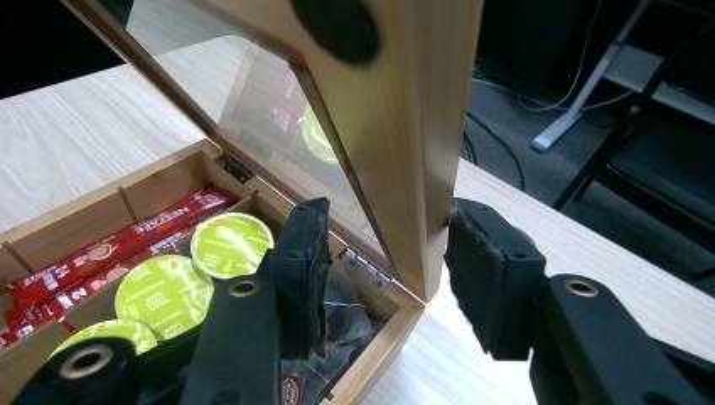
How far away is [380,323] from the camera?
239 mm

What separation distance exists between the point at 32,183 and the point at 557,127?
184.8 cm

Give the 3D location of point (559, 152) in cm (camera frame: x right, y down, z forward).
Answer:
(89.3, -21.8, 161.1)

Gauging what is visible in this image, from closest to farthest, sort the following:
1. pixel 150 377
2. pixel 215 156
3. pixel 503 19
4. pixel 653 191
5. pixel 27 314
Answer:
1. pixel 150 377
2. pixel 27 314
3. pixel 215 156
4. pixel 653 191
5. pixel 503 19

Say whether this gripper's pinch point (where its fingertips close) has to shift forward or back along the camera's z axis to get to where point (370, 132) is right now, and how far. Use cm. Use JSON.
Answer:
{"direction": "back", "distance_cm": 5.1}

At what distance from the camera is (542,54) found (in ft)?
5.07

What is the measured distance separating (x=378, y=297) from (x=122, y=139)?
1.148 feet

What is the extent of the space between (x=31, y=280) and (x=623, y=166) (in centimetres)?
109.5

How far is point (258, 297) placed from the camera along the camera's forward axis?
0.06 m

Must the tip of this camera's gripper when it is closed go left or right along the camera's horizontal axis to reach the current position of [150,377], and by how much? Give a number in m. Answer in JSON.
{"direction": "left", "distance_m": 0.041}

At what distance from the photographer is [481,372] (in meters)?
0.28

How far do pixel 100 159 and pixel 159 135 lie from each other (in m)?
0.06

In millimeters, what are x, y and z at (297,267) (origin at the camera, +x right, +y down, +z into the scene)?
(-11, 12, 67)

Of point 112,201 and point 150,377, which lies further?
point 112,201

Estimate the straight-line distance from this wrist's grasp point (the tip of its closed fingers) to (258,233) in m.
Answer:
0.16

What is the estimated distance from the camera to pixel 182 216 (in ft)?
0.90

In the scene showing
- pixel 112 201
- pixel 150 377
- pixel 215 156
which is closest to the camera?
pixel 150 377

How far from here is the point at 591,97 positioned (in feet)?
5.67

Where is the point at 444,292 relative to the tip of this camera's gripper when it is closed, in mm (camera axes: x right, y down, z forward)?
(70, 75, 216)

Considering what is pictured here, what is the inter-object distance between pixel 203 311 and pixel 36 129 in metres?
0.35

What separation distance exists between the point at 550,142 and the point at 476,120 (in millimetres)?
332

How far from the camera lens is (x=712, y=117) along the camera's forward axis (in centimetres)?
146.3

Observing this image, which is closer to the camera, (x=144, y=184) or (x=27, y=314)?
(x=27, y=314)

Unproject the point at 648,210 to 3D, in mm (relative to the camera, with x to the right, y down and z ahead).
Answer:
(704, 19, 878)

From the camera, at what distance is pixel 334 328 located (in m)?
0.23

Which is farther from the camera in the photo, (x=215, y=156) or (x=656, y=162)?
(x=656, y=162)

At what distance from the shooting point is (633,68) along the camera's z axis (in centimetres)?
153.2
